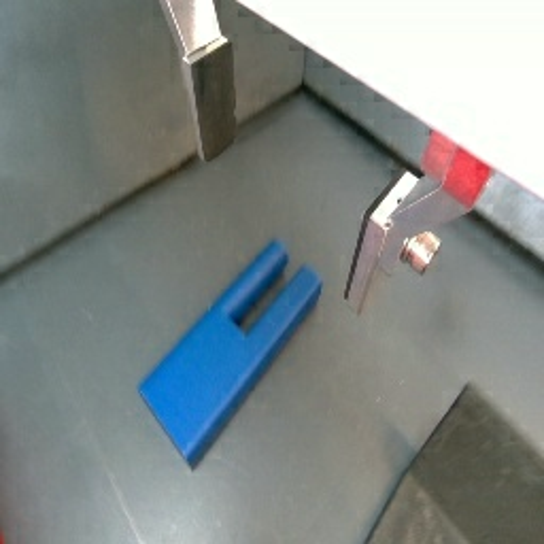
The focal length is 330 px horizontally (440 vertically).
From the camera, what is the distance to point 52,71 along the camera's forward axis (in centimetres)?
19.9

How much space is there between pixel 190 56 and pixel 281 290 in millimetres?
111

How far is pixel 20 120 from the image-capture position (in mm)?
192

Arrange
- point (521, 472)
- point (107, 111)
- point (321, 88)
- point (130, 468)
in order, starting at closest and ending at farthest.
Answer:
point (521, 472) < point (130, 468) < point (107, 111) < point (321, 88)

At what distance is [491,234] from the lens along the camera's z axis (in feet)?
0.760

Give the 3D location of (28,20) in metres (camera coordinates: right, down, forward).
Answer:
(-0.138, -0.110, 0.192)

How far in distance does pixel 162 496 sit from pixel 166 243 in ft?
0.376

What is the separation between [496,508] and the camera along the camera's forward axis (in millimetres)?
133

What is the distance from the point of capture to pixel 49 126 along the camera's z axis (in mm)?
199

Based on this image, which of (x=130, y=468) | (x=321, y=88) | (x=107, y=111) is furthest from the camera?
(x=321, y=88)

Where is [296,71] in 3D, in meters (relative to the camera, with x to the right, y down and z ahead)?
(0.028, -0.135, 0.295)

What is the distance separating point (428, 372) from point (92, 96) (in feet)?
0.784

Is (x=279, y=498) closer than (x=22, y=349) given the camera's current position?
Yes

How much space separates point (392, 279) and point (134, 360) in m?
0.158

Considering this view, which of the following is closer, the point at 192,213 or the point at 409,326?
the point at 409,326

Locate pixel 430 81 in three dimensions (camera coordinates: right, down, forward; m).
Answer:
(0.030, -0.026, 0.061)

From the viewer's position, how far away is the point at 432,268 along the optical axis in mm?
217

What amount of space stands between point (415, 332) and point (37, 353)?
0.693ft

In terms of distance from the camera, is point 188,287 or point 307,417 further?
point 188,287

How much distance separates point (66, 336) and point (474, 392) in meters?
0.203

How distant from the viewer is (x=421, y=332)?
0.194 metres

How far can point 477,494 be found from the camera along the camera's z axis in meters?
0.136

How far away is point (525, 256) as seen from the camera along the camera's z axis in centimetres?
22.0
